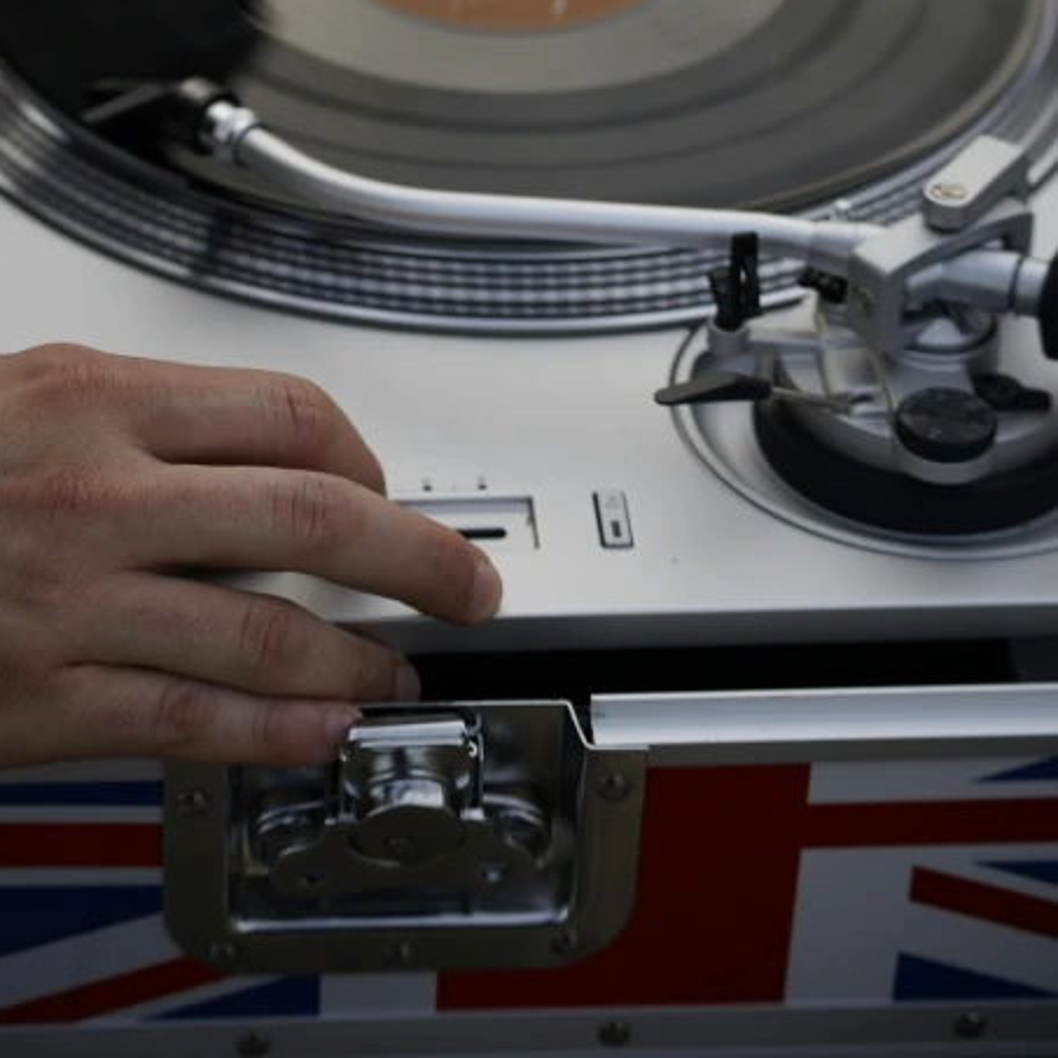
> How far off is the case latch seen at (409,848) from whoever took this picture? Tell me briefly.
Roughly 90.0 cm from the viewpoint.
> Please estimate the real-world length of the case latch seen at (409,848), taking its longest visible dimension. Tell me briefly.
Roughly 11.0 cm.
